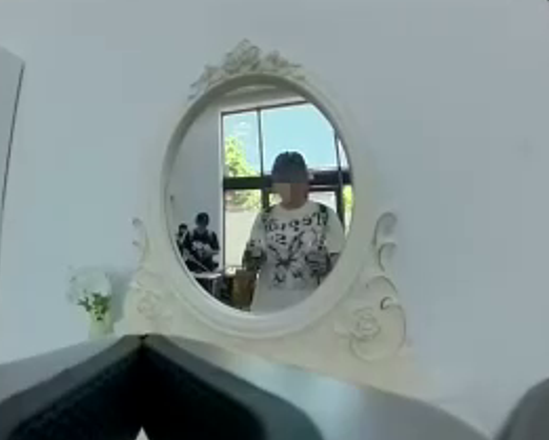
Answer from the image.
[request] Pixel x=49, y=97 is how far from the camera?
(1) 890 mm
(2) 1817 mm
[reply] (1) 890 mm
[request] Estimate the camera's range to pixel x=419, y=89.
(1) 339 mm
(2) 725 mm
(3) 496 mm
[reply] (2) 725 mm
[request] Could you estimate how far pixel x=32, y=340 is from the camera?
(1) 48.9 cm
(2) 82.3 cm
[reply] (2) 82.3 cm
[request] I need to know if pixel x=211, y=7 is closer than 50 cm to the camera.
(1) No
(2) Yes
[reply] (1) No
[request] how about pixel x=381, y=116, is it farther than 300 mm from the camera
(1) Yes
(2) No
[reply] (1) Yes
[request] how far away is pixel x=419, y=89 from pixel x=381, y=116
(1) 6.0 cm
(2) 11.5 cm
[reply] (2) 11.5 cm
